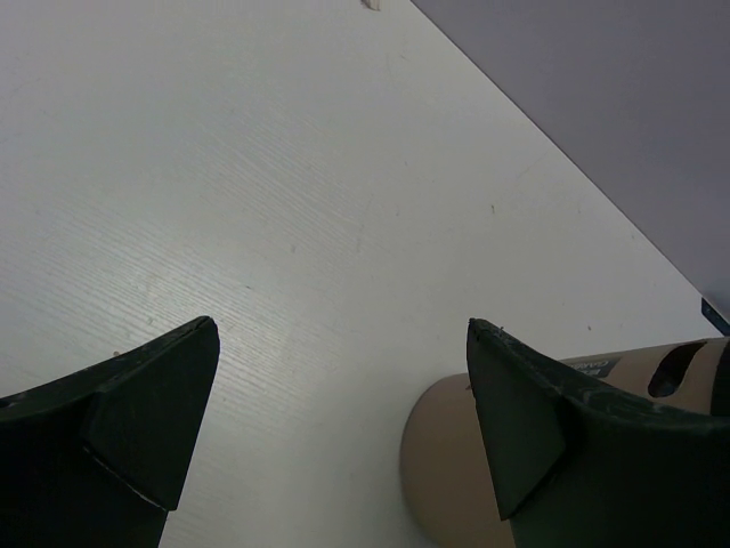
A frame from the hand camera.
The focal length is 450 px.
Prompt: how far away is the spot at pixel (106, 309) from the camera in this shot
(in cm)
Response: About 29.6 centimetres from the camera.

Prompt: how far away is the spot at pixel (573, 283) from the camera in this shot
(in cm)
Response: About 56.7 centimetres from the camera.

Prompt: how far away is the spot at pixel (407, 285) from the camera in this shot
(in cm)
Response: About 43.0 centimetres from the camera.

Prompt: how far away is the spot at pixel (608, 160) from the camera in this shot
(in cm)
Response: About 60.6 centimetres from the camera.

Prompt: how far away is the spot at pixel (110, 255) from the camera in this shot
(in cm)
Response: About 30.4 centimetres from the camera.

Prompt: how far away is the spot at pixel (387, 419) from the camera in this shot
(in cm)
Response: About 38.7 centimetres from the camera.

